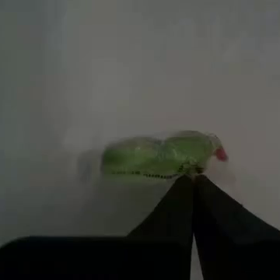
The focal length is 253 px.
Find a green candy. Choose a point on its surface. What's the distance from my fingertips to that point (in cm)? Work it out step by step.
Where the fingertips would meet: pixel (193, 183), depth ~ 10.9 cm
Green candy: pixel (159, 156), depth ~ 11.8 cm
Forward = object depth - fingertip depth = 11.8 - 10.9 = 0.9 cm
Right of the fingertips ~ -1.5 cm
Down from the fingertips ~ -1.1 cm
Total distance = sqrt(forward**2 + right**2 + down**2) = sqrt(0.9**2 + (-1.5)**2 + (-1.1)**2) = 2.1 cm
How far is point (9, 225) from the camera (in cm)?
10.7
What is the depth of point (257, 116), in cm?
13.4
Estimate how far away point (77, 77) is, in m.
0.120
